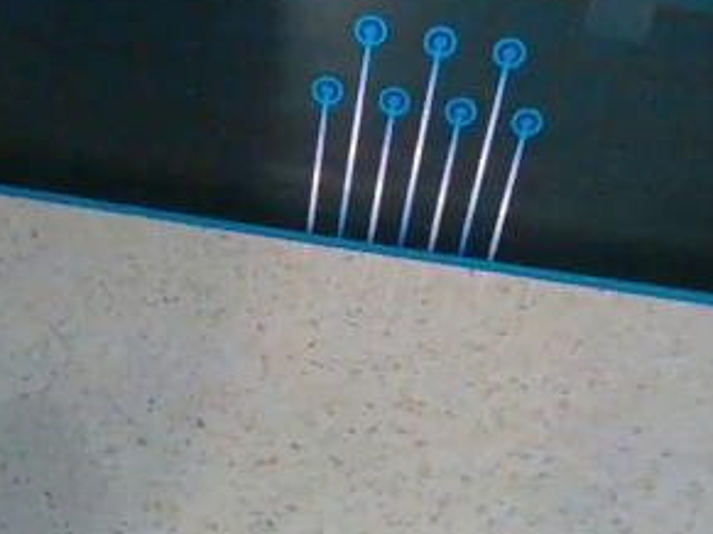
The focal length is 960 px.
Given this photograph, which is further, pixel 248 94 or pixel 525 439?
pixel 248 94

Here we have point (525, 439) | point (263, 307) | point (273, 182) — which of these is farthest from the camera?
point (273, 182)

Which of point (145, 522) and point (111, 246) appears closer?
point (145, 522)

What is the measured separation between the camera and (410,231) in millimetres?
573

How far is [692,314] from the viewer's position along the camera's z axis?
1.794 ft

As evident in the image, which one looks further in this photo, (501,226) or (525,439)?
(501,226)

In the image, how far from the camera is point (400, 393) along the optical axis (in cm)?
47.4

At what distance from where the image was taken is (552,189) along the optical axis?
546mm

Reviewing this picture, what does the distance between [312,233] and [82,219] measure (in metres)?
0.13

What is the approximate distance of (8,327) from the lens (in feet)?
1.55

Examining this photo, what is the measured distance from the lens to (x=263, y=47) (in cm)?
50.4

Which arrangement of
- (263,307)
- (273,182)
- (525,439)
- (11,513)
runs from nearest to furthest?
(11,513)
(525,439)
(263,307)
(273,182)

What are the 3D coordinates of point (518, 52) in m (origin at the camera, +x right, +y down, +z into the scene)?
(0.085, -0.112, 0.495)

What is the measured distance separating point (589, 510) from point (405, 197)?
0.689 ft

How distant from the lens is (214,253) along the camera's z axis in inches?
21.01

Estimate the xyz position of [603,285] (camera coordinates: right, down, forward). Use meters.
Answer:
(0.146, 0.011, 0.561)

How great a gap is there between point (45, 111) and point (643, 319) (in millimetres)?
358

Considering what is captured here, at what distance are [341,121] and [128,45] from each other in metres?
0.12

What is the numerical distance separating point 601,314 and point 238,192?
221 millimetres

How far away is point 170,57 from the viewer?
51.2 cm

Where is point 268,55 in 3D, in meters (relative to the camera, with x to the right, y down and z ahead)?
(-0.047, -0.113, 0.507)

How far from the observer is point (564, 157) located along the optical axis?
0.53m

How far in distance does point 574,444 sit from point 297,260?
0.597 feet
